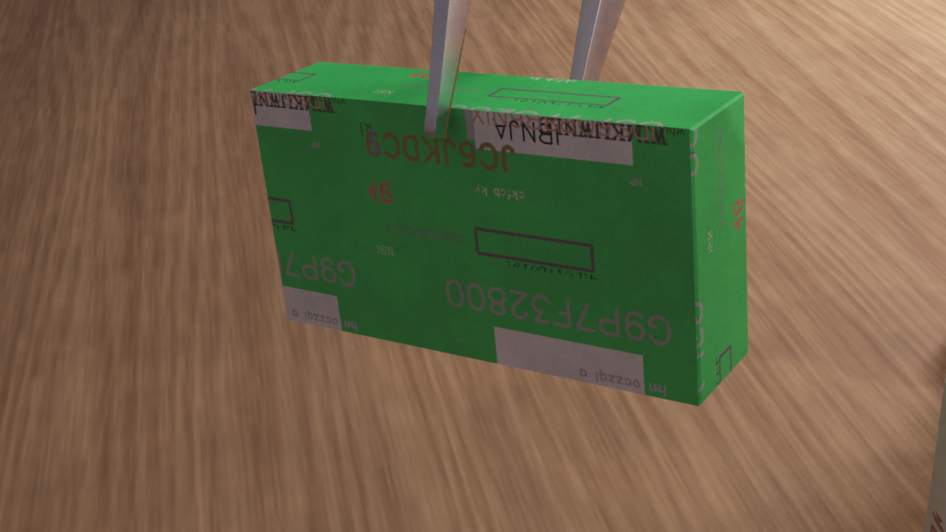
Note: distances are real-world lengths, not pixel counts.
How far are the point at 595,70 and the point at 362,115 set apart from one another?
10.2cm

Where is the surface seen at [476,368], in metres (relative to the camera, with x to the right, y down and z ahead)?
(0.002, 0.058, 0.737)

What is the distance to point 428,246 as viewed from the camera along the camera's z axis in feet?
1.454

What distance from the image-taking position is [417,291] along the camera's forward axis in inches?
17.87

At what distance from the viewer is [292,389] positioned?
0.731 m

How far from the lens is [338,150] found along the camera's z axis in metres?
0.449

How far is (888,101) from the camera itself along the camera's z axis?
1.027m

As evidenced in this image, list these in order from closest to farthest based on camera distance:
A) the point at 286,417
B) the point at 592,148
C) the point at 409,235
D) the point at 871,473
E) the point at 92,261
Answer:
the point at 592,148 → the point at 409,235 → the point at 871,473 → the point at 286,417 → the point at 92,261

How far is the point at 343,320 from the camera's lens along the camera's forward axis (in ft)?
1.575

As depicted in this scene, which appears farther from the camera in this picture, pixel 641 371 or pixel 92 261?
pixel 92 261

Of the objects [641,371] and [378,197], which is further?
[378,197]

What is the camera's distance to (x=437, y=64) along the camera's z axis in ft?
1.341

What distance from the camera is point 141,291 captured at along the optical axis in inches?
33.10

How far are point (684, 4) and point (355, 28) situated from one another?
32.1 cm

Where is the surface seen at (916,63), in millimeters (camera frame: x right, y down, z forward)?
(373, -170, 1092)

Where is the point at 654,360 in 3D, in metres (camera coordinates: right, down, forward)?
(0.057, 0.030, 0.409)

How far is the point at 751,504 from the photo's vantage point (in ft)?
2.036

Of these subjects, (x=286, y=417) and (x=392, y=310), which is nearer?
(x=392, y=310)

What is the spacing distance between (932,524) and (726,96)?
0.173m

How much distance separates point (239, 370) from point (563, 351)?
0.365 m

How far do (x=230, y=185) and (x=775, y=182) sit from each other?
0.399 meters

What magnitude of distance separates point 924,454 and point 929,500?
0.196m

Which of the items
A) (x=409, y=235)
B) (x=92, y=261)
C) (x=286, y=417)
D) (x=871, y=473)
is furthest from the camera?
(x=92, y=261)
